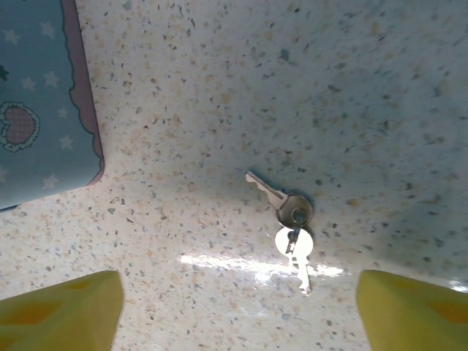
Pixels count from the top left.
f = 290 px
Input: Moving sideways, through which edge could the tin at pixel <36, 96> leave the frame after the shorter trip: right or left?
Output: Left.
Input: Which image direction, left or right, takes a centred tool away from the tin at pixel <36, 96>?
Output: Right.
